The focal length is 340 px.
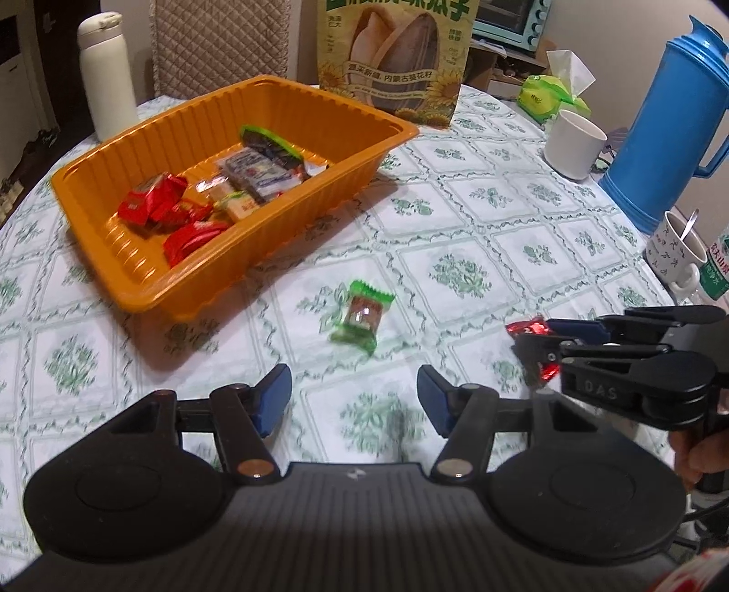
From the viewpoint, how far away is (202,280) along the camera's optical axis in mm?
189

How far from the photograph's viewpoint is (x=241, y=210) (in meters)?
0.254

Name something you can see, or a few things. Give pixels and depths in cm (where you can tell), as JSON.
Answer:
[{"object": "white cup", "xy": [575, 143], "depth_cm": 36.9}, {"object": "tissue pack", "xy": [551, 95], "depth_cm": 50.2}, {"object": "white bottle", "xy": [106, 73], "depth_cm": 27.6}, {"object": "spoon", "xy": [690, 225]}, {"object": "blue jug", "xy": [670, 132]}, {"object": "big sunflower-seed bag", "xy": [396, 59], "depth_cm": 35.4}]

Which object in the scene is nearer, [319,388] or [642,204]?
[319,388]

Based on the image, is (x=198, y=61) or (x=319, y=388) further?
(x=198, y=61)

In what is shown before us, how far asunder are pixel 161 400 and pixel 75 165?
269 millimetres

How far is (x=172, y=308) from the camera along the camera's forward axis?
192mm

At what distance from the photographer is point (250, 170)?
0.279m

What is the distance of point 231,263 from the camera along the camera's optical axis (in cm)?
20.7

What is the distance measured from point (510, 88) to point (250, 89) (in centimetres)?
114.8

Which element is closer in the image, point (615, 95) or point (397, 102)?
point (397, 102)

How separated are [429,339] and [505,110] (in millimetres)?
534

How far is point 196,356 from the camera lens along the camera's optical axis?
195mm

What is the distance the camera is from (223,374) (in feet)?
0.626

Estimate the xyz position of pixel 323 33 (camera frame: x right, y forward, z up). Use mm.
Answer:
(-39, 330, 312)

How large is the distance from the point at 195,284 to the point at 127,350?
0.073 m

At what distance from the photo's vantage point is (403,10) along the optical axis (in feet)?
0.975

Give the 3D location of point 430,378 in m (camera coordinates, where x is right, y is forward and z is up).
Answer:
(0.028, 0.124, -0.035)
